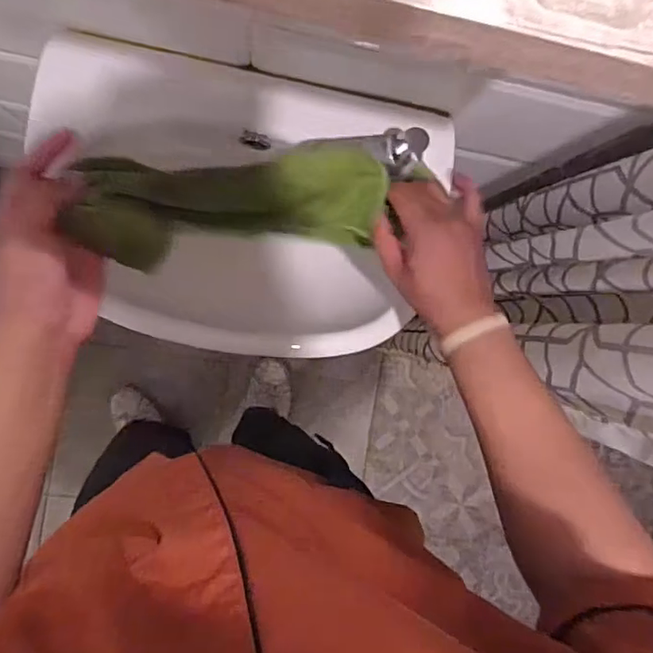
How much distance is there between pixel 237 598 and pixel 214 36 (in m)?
0.505

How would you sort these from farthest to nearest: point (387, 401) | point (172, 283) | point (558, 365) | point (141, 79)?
1. point (387, 401)
2. point (172, 283)
3. point (558, 365)
4. point (141, 79)

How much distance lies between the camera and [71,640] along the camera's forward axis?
257 millimetres

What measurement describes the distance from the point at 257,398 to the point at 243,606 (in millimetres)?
1098

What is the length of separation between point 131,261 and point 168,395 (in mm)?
1033

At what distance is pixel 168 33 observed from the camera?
526 mm

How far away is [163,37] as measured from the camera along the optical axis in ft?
1.727

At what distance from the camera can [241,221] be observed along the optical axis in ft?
1.543

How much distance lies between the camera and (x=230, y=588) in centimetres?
30.2

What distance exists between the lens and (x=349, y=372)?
1.464m

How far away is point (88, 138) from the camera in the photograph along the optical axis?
21.17 inches

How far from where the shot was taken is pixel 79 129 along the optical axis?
530 millimetres

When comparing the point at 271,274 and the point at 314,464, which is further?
the point at 314,464

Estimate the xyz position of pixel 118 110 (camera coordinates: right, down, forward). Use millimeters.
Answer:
(-207, -215, 538)

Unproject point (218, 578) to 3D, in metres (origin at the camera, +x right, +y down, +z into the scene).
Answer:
(-0.062, 0.144, 0.309)

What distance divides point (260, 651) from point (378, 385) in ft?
4.075

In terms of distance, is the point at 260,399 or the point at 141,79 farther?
the point at 260,399

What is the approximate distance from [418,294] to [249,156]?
0.271 m

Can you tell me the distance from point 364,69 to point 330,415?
1.031m

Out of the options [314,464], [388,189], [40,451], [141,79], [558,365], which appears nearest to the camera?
[40,451]

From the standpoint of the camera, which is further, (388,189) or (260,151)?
(260,151)

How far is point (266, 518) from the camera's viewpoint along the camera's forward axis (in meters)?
0.366

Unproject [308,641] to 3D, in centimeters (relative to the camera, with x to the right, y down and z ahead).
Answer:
(-0.9, 15.8, 27.1)
